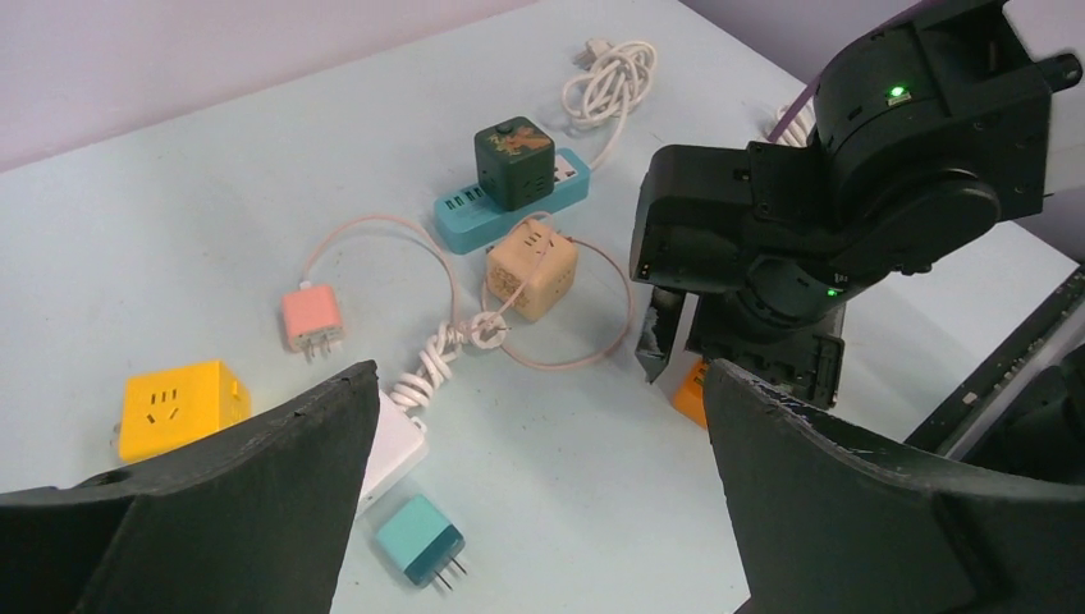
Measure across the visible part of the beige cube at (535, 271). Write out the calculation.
True span ≈ 7.4 cm
Edges: (499, 243), (565, 294)
Span in the image = √((565 − 499)² + (294 − 243)²) = 83 px
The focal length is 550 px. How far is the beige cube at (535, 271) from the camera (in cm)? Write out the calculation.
Depth = focal length × true span / span in the image = 550 × 7.4 / 83 = 49.0 cm
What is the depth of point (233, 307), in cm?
47.2
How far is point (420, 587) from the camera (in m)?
0.36
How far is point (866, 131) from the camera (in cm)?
20.6
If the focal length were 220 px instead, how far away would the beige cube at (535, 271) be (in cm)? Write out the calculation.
Depth = focal length × true span / span in the image = 220 × 7.4 / 83 = 19.6 cm
